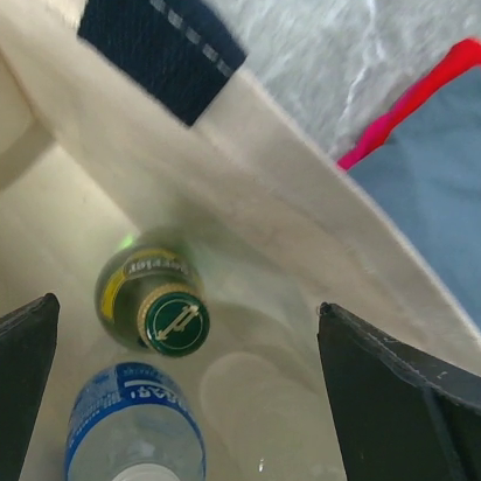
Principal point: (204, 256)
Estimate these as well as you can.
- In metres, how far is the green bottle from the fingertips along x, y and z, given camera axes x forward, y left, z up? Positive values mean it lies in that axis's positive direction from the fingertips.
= (0.022, 0.014, -0.001)
